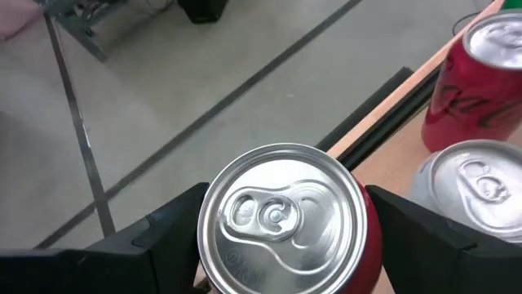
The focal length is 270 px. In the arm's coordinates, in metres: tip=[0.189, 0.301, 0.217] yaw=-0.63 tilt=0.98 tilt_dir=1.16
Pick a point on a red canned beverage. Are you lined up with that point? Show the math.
Red canned beverage: at (280, 216)
Going straight down, the gripper lands at: (287, 195)
Gap right in the picture ≈ 0.002 m
Gap up in the picture ≈ -0.017 m
Picture right, in the arm's axes = (cos(yaw), sin(yaw)) = (cos(-0.63), sin(-0.63)) = (0.808, -0.589)
Picture up, in the arm's axes = (-sin(yaw), cos(yaw)) = (0.589, 0.808)
Move = gap right · picture right + gap up · picture up = 0.002 · (0.808, -0.589) + (-0.017) · (0.589, 0.808) = (-0.008, -0.015) m
Target = tip + move = (0.189, 0.301) + (-0.008, -0.015) = (0.181, 0.286) m
Length of the move = √((-0.008)² + (-0.015)²) = 0.017 m
Lined up (within 0.02 m)? 0.017 < 0.02, so yes
